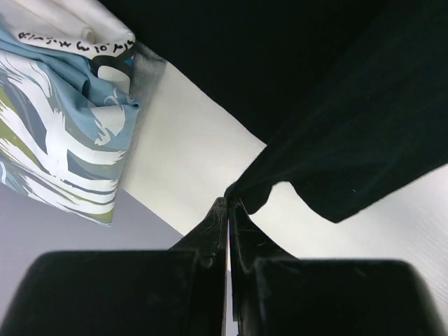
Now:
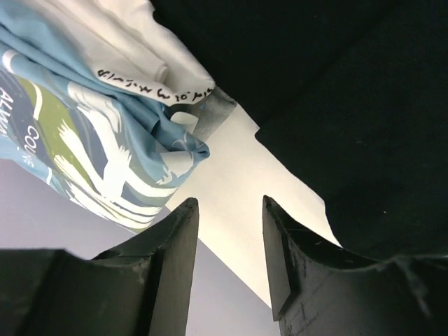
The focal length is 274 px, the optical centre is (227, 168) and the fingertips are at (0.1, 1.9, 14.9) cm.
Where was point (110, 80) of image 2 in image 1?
[31, 40]
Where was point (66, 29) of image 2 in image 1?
out of view
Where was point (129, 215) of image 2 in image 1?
[84, 194]
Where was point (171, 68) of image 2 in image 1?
[95, 30]
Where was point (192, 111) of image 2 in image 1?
[119, 67]
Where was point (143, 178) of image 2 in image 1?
[81, 140]
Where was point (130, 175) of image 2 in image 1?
[69, 140]
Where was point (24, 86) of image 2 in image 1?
out of view
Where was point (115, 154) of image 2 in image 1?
[51, 120]
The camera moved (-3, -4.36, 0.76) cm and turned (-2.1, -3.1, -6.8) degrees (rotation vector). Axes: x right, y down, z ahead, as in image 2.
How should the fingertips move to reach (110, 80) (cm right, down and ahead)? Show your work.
Match in image 1: (31, 40)
Lens distortion: small
Without the rotation = (31, 40) rotated by (2.1, 3.1, 6.8) degrees = (66, 11)
Parallax in y = 11 - 80 = -69 px
Pixels from centre = 11 - 168 = -157 px
Depth = (focal length * move down - pixels from centre * move ahead) / parallax = (274 * (-4.36) - (-157) * 0.76) / (-69) = (-1194.64 - (-119.32)) / (-69) = -1075.32 / (-69) = 15.6 cm
Right of the camera = (x - centre x) * depth / focal length = (110 - 227) * 15.6 / 274 = -6.7 cm
Down from the camera = (y - centre y) * depth / focal length = (80 - 168) * 15.6 / 274 = -5.0 cm
Offset = (right, down, depth) - fingertips = (-6.7, -5.0, 15.6) - (0.1, 1.9, 14.9) = (-6.8, -6.9, 0.7) cm
Between the fingers? no
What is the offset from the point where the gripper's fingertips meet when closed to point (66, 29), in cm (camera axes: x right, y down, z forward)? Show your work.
Match in image 1: out of view, so can't triangulate
Estimated depth: about 15.4 cm
Right of the camera: about -9.2 cm
Down from the camera: about -7.9 cm
Offset = (right, down, depth) - fingertips = (-9.2, -7.9, 15.4) - (0.1, 1.9, 14.9) = (-9.3, -9.8, 0.5) cm
Between the fingers? no
